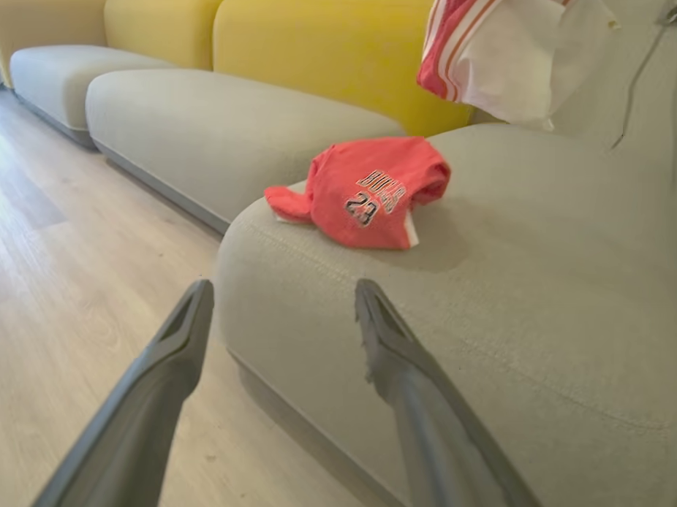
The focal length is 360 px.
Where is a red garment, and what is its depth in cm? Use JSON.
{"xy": [374, 175], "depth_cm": 37.6}
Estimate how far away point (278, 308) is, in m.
0.450
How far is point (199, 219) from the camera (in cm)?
115.1
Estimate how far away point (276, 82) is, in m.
1.427
